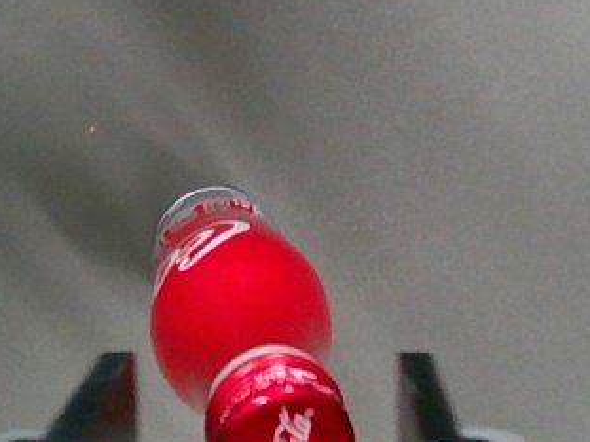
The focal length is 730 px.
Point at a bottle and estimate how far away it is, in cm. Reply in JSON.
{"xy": [241, 317], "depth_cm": 17.3}
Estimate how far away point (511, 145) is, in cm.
34.1
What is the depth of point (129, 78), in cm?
30.2
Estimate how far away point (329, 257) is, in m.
0.324
